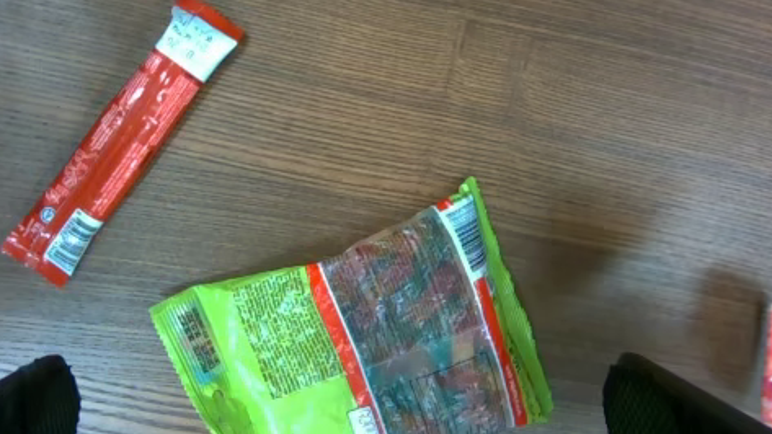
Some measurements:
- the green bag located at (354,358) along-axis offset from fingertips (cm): 13.0
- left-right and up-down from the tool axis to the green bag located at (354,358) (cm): right by 0.6; down by 11.5
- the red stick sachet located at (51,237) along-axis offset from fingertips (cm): 14.6
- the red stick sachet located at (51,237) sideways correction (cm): left by 13.9
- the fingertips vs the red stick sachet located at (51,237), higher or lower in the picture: lower
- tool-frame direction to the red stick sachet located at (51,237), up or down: down
